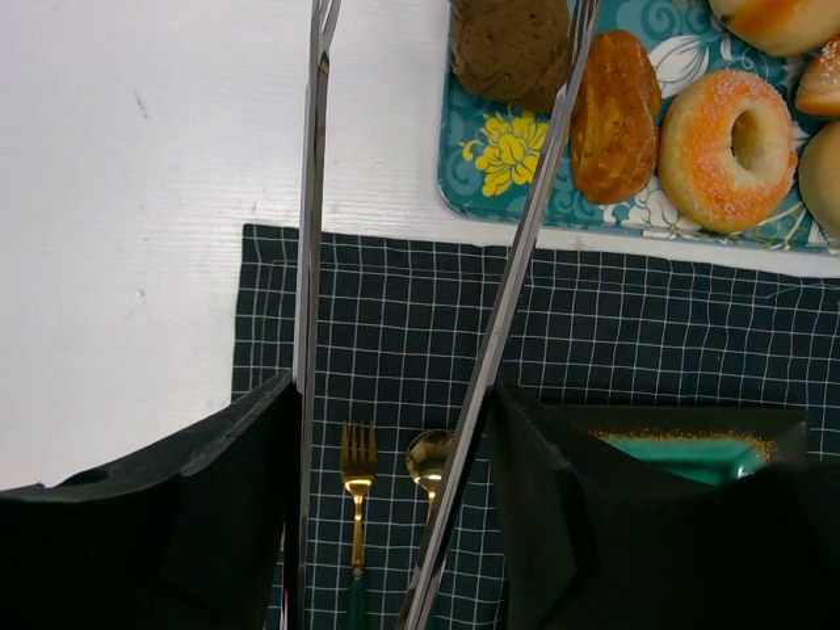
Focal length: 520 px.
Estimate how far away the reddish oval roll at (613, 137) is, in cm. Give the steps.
Physical span ≈ 10.3 cm
Opposite edges: (609, 203), (621, 31)
Span in the image = √((621 − 609)² + (203 − 31)²) = 172 px
Depth = focal length × physical span ÷ span in the image = 520 × 10.3 ÷ 172 = 31.1 cm
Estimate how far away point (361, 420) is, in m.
0.34
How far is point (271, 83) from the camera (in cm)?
31.6
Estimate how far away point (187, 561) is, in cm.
7.4
